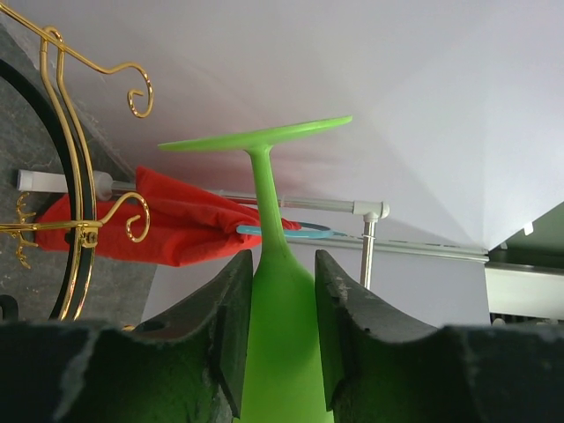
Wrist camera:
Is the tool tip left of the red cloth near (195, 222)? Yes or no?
No
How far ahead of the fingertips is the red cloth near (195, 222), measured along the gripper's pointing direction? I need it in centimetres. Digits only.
22.9
